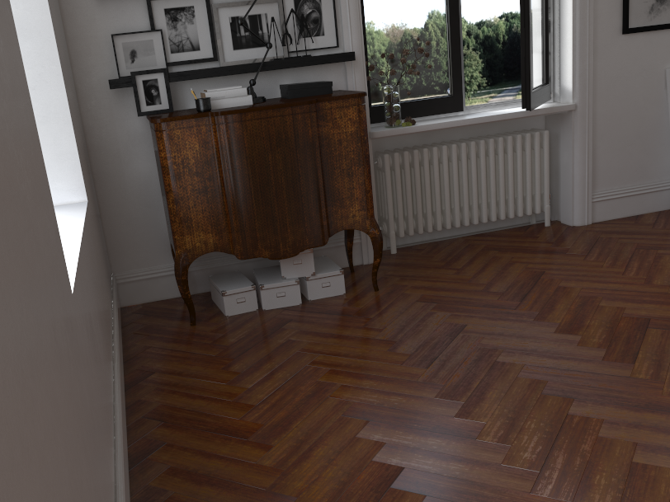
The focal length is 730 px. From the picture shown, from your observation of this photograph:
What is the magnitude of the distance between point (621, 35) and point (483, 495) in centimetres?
405

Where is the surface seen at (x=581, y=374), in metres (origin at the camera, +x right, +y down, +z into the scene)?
(1.07, 0.54, 3.20)

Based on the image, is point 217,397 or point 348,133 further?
point 348,133

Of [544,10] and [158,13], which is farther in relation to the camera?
[544,10]

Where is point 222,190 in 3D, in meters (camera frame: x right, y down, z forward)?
(-0.63, -0.34, 4.11)

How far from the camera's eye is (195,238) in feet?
13.6

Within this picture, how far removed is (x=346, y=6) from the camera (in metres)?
4.70

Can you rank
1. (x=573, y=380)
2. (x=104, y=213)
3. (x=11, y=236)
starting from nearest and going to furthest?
1. (x=11, y=236)
2. (x=573, y=380)
3. (x=104, y=213)

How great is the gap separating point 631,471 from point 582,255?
2552 mm

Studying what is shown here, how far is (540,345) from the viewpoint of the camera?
3535 millimetres

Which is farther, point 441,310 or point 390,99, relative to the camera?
point 390,99

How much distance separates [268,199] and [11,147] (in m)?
2.75

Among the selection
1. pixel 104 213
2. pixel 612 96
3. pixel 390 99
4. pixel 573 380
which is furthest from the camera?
pixel 612 96

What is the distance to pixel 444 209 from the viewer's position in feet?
17.8

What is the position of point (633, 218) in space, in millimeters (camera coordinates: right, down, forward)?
(2251, -246, 5653)

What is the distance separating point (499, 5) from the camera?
858cm

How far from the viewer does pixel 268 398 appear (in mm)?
3248

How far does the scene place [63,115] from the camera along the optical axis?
344 centimetres

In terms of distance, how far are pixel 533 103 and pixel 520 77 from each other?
4.10 m

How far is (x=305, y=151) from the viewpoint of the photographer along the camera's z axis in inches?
163

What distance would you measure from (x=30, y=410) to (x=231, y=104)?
3299 mm

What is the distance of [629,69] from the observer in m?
5.42

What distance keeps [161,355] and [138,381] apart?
31 centimetres
